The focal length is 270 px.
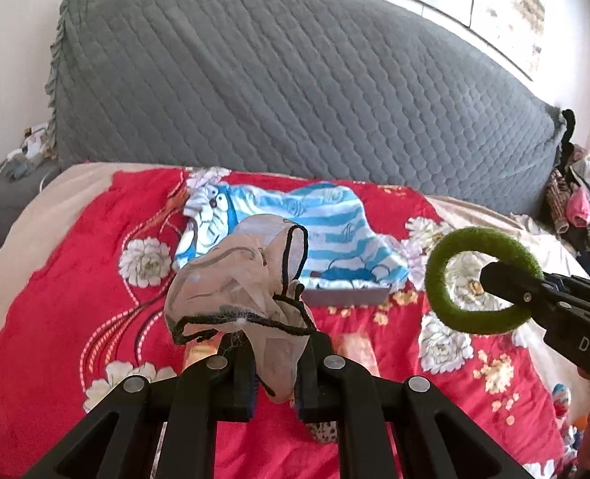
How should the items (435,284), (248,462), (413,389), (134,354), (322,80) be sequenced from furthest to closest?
(322,80) > (134,354) > (248,462) > (435,284) > (413,389)

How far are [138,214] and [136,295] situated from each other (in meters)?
0.18

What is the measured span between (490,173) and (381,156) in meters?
0.51

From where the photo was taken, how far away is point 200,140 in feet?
2.12

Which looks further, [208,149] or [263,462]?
[208,149]

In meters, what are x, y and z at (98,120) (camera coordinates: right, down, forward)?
(-0.528, -0.325, 0.544)

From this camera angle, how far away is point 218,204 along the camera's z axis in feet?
1.55

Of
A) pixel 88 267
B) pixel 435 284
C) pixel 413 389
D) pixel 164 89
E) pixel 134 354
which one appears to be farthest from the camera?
pixel 164 89

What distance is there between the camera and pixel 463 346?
322mm

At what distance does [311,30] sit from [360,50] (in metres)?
0.14

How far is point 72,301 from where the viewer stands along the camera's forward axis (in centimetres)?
26.6

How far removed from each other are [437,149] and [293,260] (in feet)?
2.79

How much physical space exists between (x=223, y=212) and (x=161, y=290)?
18.8 cm

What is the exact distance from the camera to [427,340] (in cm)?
33.4

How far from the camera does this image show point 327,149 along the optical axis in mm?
717

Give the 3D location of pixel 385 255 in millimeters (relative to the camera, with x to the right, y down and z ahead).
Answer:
(137, 23, 394)

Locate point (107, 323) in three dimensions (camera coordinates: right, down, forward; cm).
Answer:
(-23.0, 10.5, 26.6)

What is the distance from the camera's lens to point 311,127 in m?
0.68

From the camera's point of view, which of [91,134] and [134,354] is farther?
[91,134]

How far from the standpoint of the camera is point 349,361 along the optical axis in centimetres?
8.1

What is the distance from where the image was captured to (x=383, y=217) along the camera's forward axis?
57.2 cm

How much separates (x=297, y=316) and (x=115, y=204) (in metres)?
0.49

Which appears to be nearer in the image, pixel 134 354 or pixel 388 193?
pixel 134 354
